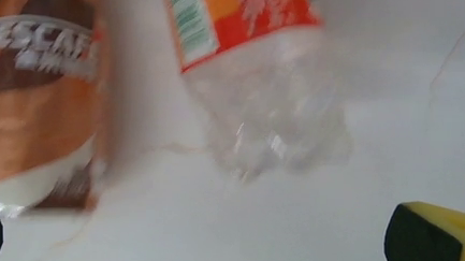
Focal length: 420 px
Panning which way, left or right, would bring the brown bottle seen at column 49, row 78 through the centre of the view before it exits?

left

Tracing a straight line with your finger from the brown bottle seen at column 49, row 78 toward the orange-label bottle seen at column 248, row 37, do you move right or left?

right

